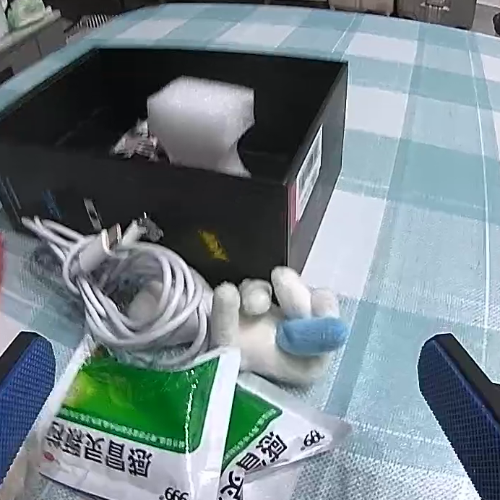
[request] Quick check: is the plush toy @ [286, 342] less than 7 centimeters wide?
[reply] Yes.
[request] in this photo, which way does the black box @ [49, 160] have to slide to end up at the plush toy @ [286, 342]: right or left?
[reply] right
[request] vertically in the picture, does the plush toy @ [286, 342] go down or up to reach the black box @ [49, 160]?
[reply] up
